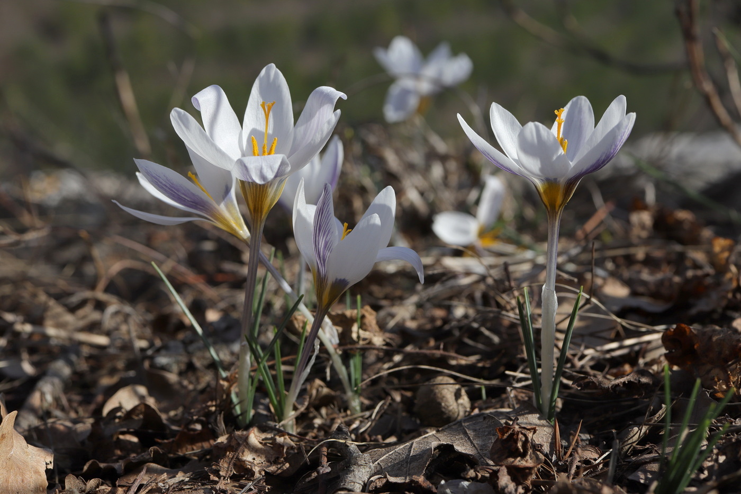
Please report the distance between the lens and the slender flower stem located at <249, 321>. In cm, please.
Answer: 25.4 cm
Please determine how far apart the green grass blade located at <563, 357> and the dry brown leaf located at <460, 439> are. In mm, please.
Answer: 44 mm
